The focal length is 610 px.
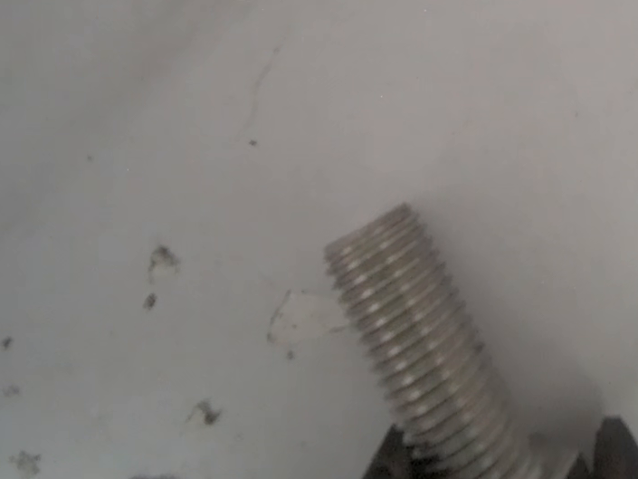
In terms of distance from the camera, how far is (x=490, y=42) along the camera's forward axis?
87 millimetres

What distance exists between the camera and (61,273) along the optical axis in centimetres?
11.7

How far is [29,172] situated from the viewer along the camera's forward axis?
0.376ft

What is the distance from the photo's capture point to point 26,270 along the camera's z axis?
11.8 cm

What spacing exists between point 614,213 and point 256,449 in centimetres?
6.8

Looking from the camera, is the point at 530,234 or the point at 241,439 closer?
the point at 530,234

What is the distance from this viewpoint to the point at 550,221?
0.297ft

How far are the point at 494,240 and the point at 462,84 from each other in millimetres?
23

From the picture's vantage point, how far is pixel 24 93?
0.367ft

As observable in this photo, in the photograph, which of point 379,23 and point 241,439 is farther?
point 241,439

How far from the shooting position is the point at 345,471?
110 mm

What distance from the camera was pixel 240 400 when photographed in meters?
0.11

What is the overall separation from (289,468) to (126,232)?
4.4 centimetres

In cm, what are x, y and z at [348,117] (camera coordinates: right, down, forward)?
(0.5, -1.8, 9.7)

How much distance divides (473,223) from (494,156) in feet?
0.03

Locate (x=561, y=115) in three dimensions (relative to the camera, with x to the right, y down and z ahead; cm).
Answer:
(3.6, -1.7, 8.6)

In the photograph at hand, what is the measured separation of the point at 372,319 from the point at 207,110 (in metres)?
0.04

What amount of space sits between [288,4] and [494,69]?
33 millimetres

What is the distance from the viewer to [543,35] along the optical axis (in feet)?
0.28

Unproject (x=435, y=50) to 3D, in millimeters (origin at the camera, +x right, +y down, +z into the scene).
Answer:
(17, -27, 90)

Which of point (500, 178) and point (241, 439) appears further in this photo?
point (241, 439)
